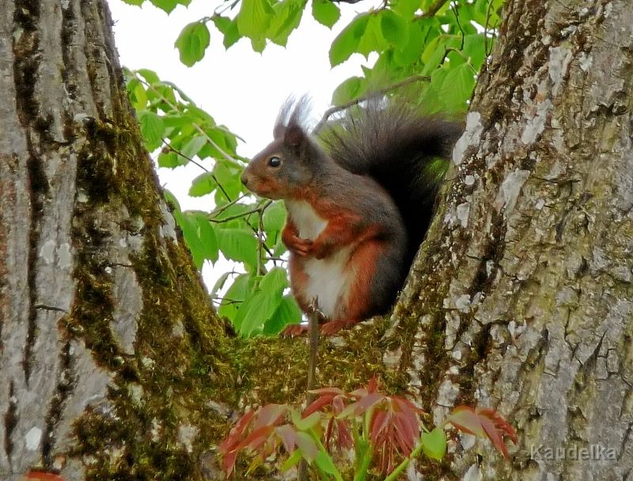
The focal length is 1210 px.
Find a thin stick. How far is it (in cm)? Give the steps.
Pixel: (367, 98)
Opposite edges: (312, 130), (427, 75)
Size in the image = sqrt((427 - 312)^2 + (130 - 75)^2) = 127 px
Real size: about 10.8 cm
Distance = focal length * real size / size in the image = 1210 * 10.8 / 127 = 102.9 cm
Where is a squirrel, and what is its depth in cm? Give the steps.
Pixel: (353, 202)
Opposite edges: (324, 332), (374, 102)
Size in the image = sqrt((374 - 324)^2 + (332 - 102)^2) = 235 px
Real size: about 18.8 cm
Distance = focal length * real size / size in the image = 1210 * 18.8 / 235 = 96.8 cm
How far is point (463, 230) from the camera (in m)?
0.73
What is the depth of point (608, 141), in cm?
70.5
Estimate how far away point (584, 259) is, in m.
0.69
